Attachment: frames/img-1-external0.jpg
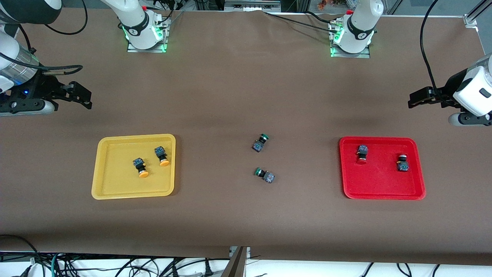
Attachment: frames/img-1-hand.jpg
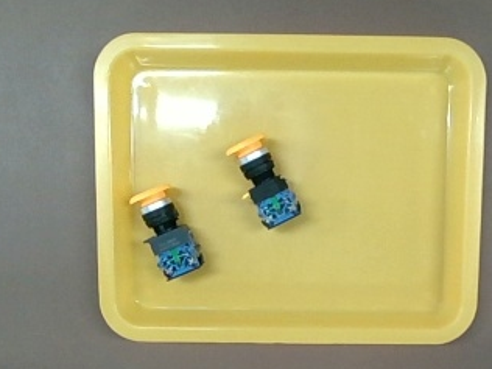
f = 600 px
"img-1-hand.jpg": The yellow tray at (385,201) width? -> 33.7 centimetres
